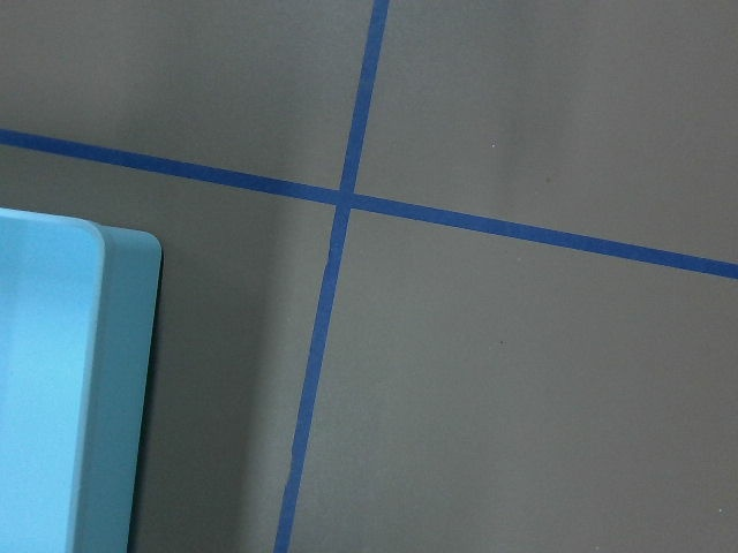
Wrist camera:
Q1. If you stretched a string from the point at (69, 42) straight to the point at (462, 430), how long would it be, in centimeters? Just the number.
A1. 38.0

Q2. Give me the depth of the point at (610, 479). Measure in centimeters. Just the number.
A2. 39.0

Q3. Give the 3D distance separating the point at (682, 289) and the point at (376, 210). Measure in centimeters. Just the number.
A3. 22.5

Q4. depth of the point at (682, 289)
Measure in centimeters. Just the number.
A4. 37.9

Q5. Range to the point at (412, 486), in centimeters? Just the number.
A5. 38.7

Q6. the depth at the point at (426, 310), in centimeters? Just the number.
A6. 37.6

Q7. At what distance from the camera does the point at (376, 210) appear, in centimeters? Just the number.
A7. 36.9

